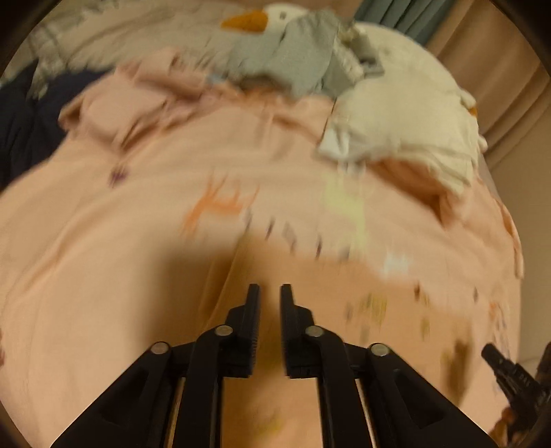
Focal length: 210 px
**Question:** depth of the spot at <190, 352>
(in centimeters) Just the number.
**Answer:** 7.2

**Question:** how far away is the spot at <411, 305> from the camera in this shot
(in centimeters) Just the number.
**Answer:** 21.7

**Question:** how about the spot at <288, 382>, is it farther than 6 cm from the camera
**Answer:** yes

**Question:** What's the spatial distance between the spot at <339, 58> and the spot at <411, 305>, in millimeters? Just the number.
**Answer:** 394

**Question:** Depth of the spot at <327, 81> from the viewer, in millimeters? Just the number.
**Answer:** 268

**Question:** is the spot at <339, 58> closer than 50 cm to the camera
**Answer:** yes

